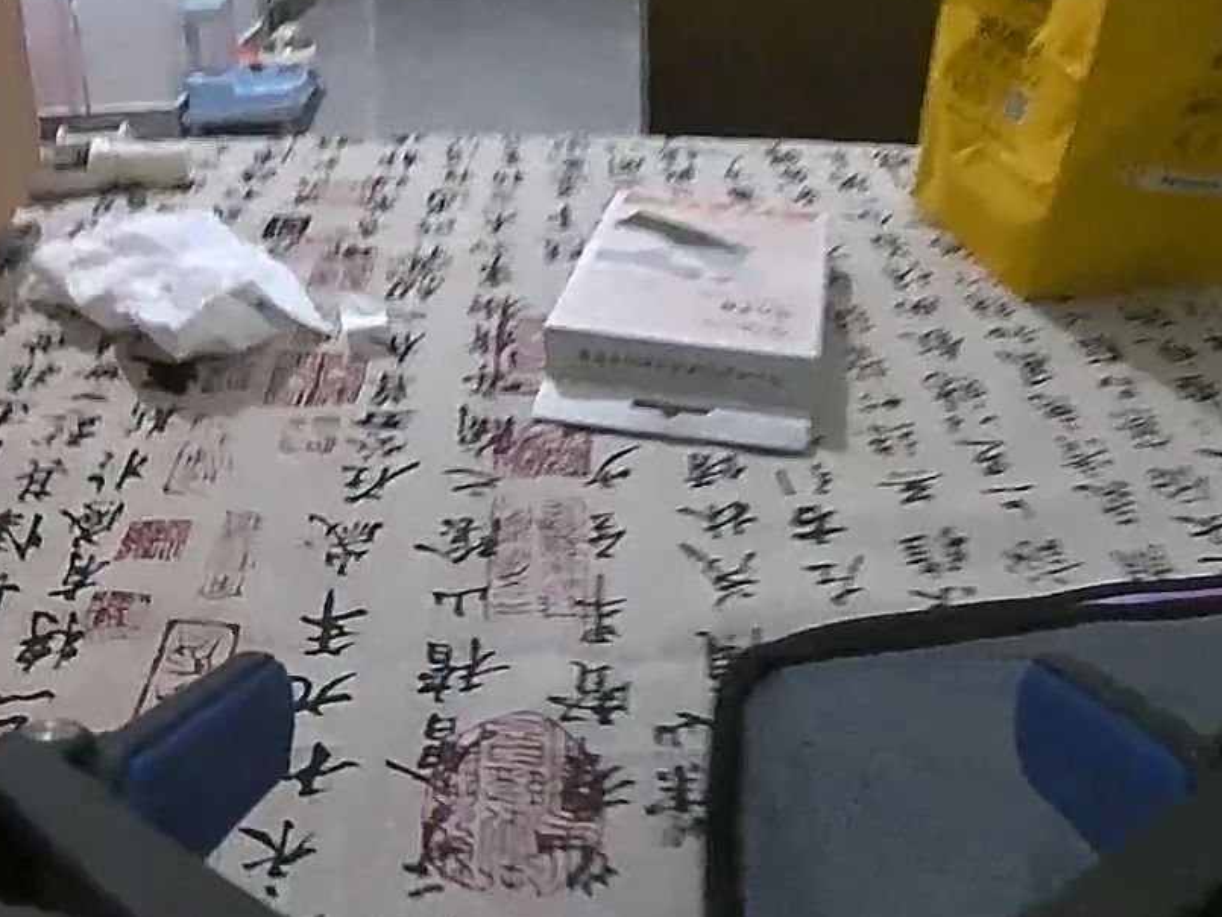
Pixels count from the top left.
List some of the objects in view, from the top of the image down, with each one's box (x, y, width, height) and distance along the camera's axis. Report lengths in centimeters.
white box: [543, 193, 286, 234], 40.7 cm
white crumpled tissue: [29, 210, 302, 150], 40.0 cm

